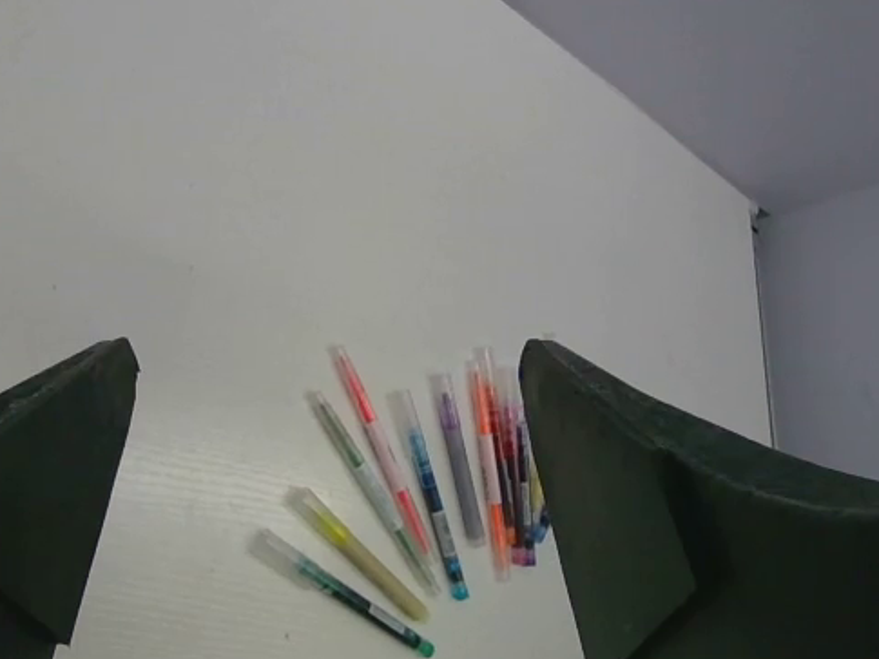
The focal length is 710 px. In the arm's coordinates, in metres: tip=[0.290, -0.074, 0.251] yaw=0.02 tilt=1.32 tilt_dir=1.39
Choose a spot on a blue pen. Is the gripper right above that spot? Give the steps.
Blue pen: pixel (399, 401)
Spot straight below the gripper: (35, 459)
Offset right in the image ≈ 0.223 m
Offset up in the image ≈ 0.052 m
Image right, in the arm's axes = (cos(yaw), sin(yaw)) = (cos(0.02), sin(0.02)) = (1.000, 0.020)
Image up, in the arm's axes = (-sin(yaw), cos(yaw)) = (-0.020, 1.000)
Move = offset right × image right + offset up × image up = 0.223 × (1.000, 0.020) + 0.052 × (-0.020, 1.000) = (0.222, 0.056) m
New position = tip + move = (0.290, -0.074) + (0.222, 0.056) = (0.512, -0.018) m
Distance to move = √(0.222² + 0.056²) = 0.229 m
Lined up (within 0.02 m)? 0.229 ≥ 0.02, so no
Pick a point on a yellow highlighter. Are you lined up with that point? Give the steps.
Yellow highlighter: pixel (310, 509)
Spot straight below the gripper: (35, 459)
Offset right in the image ≈ 0.155 m
Offset up in the image ≈ -0.019 m
Image right, in the arm's axes = (cos(yaw), sin(yaw)) = (cos(0.02), sin(0.02)) = (1.000, 0.020)
Image up, in the arm's axes = (-sin(yaw), cos(yaw)) = (-0.020, 1.000)
Move = offset right × image right + offset up × image up = 0.155 × (1.000, 0.020) + (-0.019) × (-0.020, 1.000) = (0.155, -0.016) m
New position = tip + move = (0.290, -0.074) + (0.155, -0.016) = (0.445, -0.090) m
Distance to move = √(0.155² + (-0.016)²) = 0.156 m
Lined up (within 0.02 m)? 0.156 ≥ 0.02, so no
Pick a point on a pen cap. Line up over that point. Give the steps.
Pen cap: pixel (267, 545)
Spot straight below the gripper: (35, 459)
Offset right in the image ≈ 0.127 m
Offset up in the image ≈ -0.039 m
Image right, in the arm's axes = (cos(yaw), sin(yaw)) = (cos(0.02), sin(0.02)) = (1.000, 0.020)
Image up, in the arm's axes = (-sin(yaw), cos(yaw)) = (-0.020, 1.000)
Move = offset right × image right + offset up × image up = 0.127 × (1.000, 0.020) + (-0.039) × (-0.020, 1.000) = (0.128, -0.036) m
New position = tip + move = (0.290, -0.074) + (0.128, -0.036) = (0.418, -0.110) m
Distance to move = √(0.128² + (-0.036)²) = 0.133 m
Lined up before moving (within 0.02 m)? 0.133 ≥ 0.02, so no
